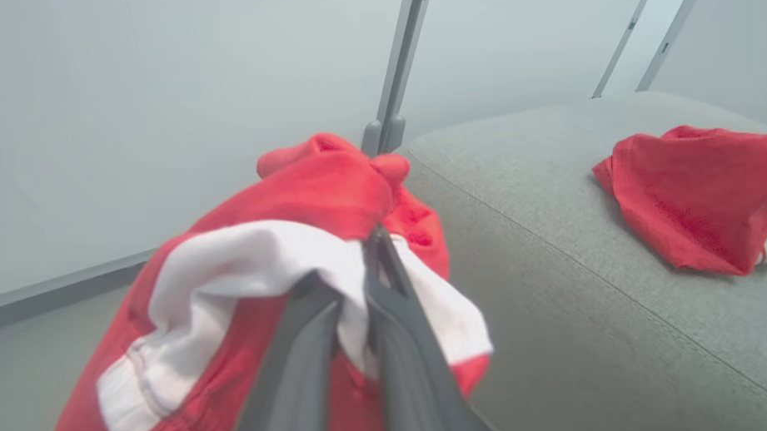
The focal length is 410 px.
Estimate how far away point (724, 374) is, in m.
0.286
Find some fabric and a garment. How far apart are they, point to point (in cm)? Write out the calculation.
Fabric: at (672, 380), depth ~ 30.3 cm
Garment: at (705, 186), depth ~ 34.3 cm
Gap in the image plane ~ 15.9 cm
Depth gap = 34.3 - 30.3 = 4.0 cm
Straight-line distance = sqrt(gap in the image plane**2 + depth gap**2) = sqrt(15.9**2 + 4.0**2) = 16.4 cm
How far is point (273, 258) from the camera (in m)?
0.077
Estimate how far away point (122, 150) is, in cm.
52.5
